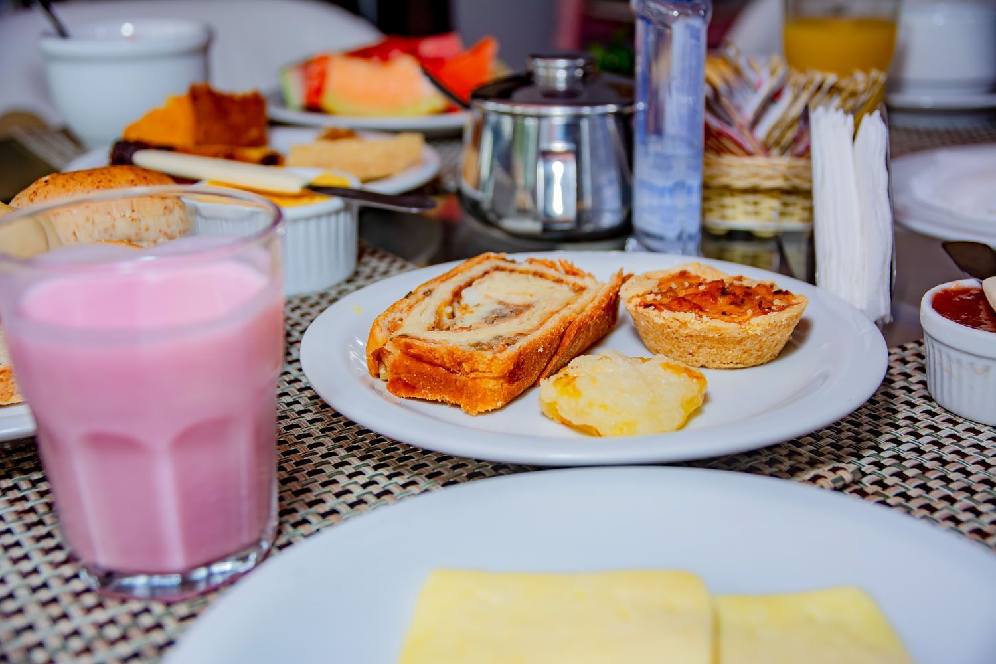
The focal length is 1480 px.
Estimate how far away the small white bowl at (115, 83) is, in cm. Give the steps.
Endpoints: (45, 74), (208, 74)
Physical size ≈ 8.4 cm
Size in the image = 208 − 45 = 163 px
Depth = focal length × physical size ÷ size in the image = 1480 × 8.4 ÷ 163 = 76.3 cm
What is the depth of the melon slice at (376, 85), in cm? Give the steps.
Endpoints: (320, 99), (444, 99)
Physical size ≈ 7.5 cm
Size in the image = 444 − 320 = 124 px
Depth = focal length × physical size ÷ size in the image = 1480 × 7.5 ÷ 124 = 89.5 cm
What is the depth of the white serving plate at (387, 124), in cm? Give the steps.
Endpoints: (267, 106), (465, 124)
Physical size ≈ 11.4 cm
Size in the image = √((465 − 267)² + (124 − 106)²) = 199 px
Depth = focal length × physical size ÷ size in the image = 1480 × 11.4 ÷ 199 = 84.8 cm
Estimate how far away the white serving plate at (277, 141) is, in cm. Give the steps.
Endpoints: (86, 152), (434, 179)
Physical size ≈ 16.4 cm
Size in the image = √((434 − 86)² + (179 − 152)²) = 349 px
Depth = focal length × physical size ÷ size in the image = 1480 × 16.4 ÷ 349 = 69.5 cm
